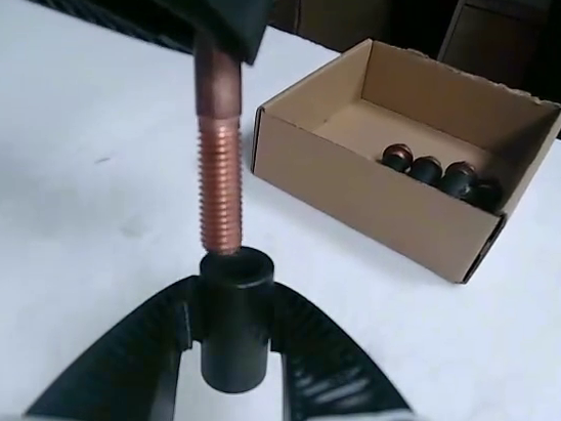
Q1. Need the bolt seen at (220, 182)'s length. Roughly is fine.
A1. Around 5 cm

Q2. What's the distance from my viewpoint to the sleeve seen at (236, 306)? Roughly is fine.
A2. Around 12 cm

